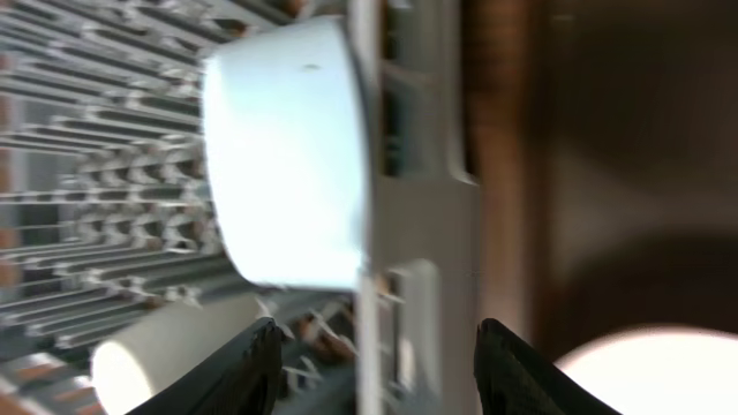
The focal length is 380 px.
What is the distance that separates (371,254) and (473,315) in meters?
0.10

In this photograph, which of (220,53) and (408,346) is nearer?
(220,53)

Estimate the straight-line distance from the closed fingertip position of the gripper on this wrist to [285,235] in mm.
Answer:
45

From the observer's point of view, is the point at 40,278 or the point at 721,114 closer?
the point at 721,114

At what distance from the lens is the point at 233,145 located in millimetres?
118

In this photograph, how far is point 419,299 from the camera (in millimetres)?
156

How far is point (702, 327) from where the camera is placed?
15.2 cm

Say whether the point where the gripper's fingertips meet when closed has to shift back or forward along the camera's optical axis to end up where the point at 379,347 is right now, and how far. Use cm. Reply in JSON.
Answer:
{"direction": "forward", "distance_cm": 2.8}

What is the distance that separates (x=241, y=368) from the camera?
0.251ft

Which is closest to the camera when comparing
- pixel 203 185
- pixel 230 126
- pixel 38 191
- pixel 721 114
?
pixel 230 126

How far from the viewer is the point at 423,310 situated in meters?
0.16

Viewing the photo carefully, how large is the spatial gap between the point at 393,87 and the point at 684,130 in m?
0.12

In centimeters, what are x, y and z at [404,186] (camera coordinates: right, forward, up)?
(1.2, 13.5, 0.8)

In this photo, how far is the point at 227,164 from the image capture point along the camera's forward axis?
12.0 cm

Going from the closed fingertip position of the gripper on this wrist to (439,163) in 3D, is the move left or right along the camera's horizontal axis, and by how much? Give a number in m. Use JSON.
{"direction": "right", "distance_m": 0.030}

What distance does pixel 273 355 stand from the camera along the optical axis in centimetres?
9.8

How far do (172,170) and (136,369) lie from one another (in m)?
0.18

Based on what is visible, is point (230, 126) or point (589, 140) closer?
point (230, 126)

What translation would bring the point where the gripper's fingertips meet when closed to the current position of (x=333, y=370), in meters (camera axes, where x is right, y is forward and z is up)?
(-0.023, 0.141, -0.069)

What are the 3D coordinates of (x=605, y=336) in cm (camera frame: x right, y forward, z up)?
(10.7, 16.9, -5.8)

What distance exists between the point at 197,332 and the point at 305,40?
178 millimetres

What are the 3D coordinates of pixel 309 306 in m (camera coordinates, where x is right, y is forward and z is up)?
(-0.030, 0.179, -0.047)

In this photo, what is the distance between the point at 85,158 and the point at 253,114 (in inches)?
15.60

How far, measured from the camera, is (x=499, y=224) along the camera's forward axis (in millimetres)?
192

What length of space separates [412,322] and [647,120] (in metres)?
0.13

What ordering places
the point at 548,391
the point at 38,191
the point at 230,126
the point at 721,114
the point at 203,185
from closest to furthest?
the point at 548,391, the point at 230,126, the point at 721,114, the point at 203,185, the point at 38,191

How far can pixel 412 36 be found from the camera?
153 mm
